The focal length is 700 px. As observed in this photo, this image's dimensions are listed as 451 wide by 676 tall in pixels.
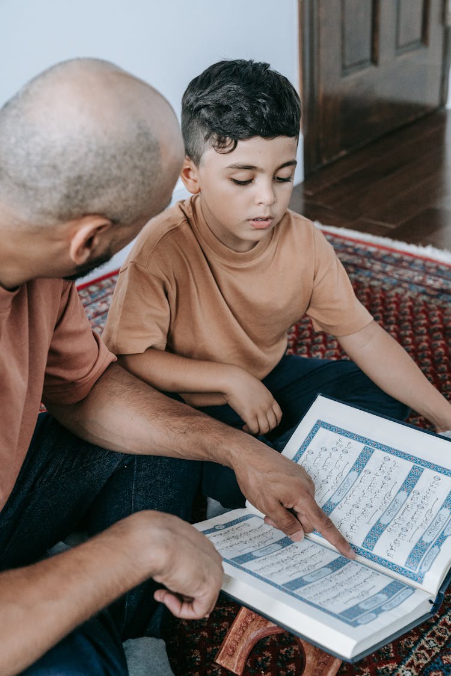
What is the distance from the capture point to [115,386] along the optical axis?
1.04 metres

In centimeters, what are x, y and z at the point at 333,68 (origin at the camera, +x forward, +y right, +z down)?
(278, 43, -107)

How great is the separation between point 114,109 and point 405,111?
2898 mm

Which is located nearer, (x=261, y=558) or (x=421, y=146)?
(x=261, y=558)

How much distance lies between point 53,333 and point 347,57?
230 centimetres

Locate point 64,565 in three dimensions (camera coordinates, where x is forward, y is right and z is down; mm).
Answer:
(698, -161, 228)

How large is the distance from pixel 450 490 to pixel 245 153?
0.55 meters

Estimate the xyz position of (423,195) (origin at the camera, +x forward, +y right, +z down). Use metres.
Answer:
(2.61, 0.74, -0.53)

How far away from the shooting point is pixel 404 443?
924 mm

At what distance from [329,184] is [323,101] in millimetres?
339

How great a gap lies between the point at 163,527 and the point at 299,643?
0.35m

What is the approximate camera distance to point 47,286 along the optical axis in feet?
3.01

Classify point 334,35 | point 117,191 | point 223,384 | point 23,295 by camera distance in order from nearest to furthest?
point 117,191 < point 23,295 < point 223,384 < point 334,35

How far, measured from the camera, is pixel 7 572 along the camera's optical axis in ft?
2.28

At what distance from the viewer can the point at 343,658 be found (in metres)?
0.67

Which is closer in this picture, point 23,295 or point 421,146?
point 23,295

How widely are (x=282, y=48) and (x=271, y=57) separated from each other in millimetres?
75

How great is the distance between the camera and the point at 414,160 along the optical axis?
9.58 feet

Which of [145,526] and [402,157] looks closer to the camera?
[145,526]

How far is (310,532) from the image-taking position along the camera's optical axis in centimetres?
87

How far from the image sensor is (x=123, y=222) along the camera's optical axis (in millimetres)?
741

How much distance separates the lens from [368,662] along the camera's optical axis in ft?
3.26

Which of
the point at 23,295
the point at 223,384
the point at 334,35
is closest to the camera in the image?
the point at 23,295
